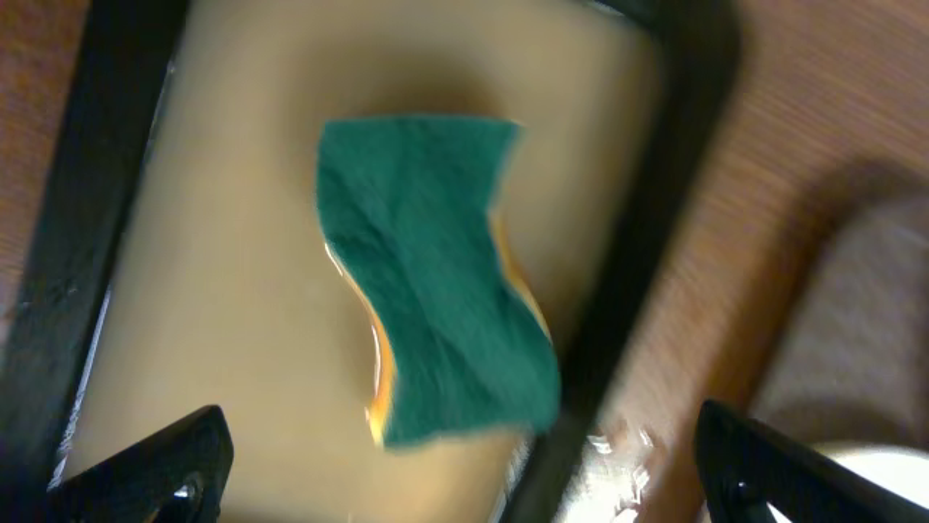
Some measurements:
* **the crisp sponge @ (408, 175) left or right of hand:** Left.
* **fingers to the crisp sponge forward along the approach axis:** 8.3 cm.
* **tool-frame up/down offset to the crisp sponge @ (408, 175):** 2.9 cm up.
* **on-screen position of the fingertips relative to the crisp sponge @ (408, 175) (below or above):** Below.
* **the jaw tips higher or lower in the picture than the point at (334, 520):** Higher.
